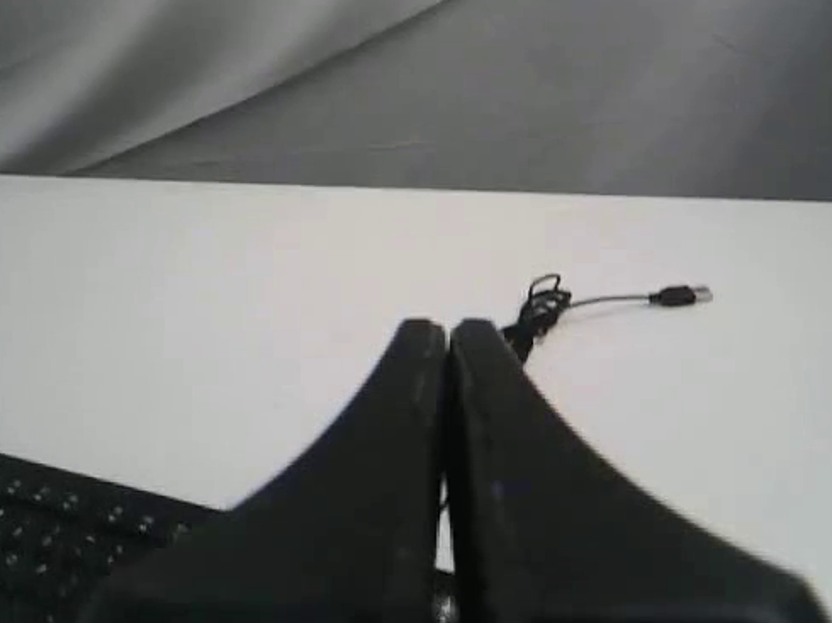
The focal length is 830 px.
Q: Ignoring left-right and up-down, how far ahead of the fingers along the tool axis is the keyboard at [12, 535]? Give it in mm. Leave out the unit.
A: 219
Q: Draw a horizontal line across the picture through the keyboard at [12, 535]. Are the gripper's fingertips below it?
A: no
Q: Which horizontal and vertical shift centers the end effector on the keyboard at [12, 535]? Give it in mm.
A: left: 199; down: 219
